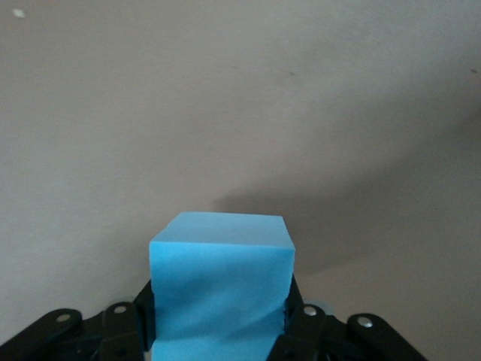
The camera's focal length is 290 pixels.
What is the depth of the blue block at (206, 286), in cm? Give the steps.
Real size ≈ 5.7 cm
Endpoints: (152, 286), (289, 286)
Apparent size = 289 - 152 = 137 px
Depth = focal length × real size / apparent size = 290 × 5.7 / 137 = 12.1 cm
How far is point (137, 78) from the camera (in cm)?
20.0
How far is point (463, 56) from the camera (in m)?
0.201
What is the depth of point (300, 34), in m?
0.200
